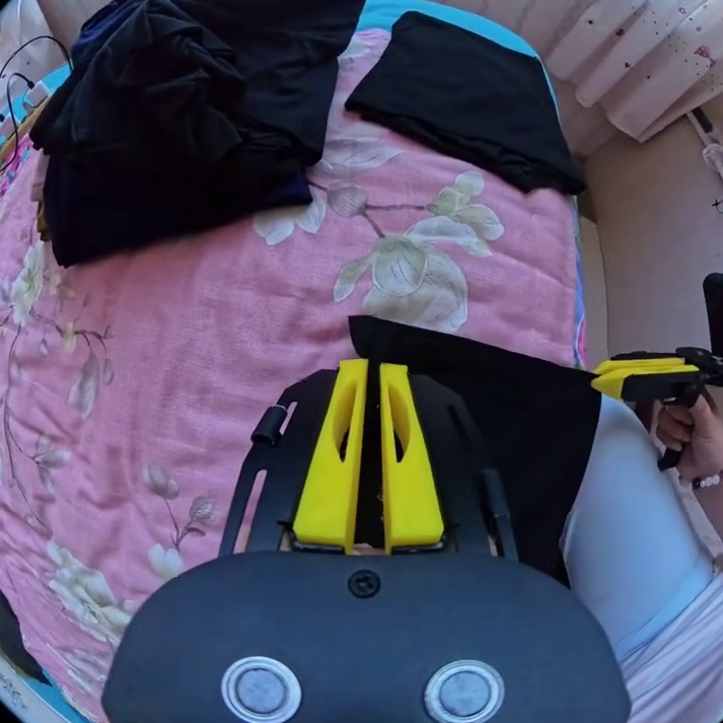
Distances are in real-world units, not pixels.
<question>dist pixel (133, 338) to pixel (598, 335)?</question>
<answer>132.8 cm</answer>
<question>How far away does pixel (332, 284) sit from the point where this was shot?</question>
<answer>20.2 cm</answer>
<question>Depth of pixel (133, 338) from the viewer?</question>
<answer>18.6 cm</answer>
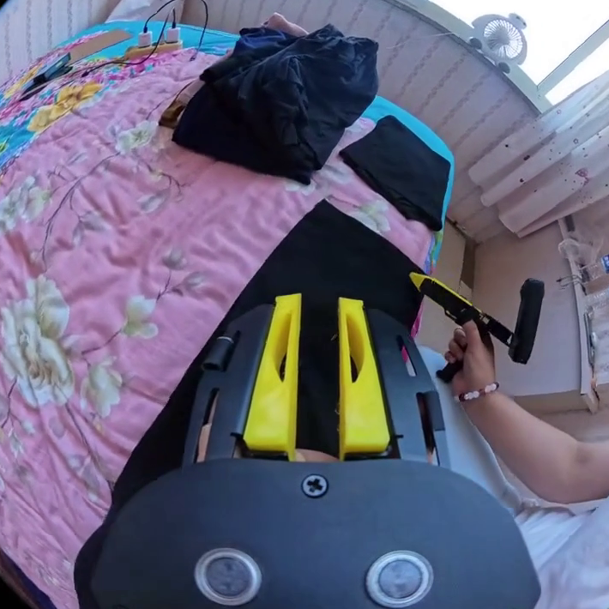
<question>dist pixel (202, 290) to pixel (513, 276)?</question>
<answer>156.0 cm</answer>
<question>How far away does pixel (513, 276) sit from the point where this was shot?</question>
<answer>106.8 cm</answer>
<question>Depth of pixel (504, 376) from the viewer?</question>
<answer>88.0 cm</answer>
